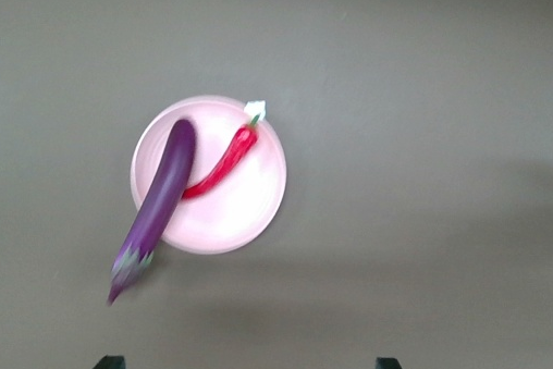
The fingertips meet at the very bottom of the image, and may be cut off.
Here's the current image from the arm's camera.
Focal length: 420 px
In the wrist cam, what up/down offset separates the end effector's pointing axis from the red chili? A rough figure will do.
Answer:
12 centimetres up.
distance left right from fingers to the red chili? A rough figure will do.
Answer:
3 centimetres to the left.
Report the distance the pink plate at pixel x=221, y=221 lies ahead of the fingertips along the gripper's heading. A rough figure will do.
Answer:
40 centimetres.
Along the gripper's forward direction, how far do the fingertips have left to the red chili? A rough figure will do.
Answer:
38 centimetres.
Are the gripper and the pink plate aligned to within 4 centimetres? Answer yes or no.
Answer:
No.
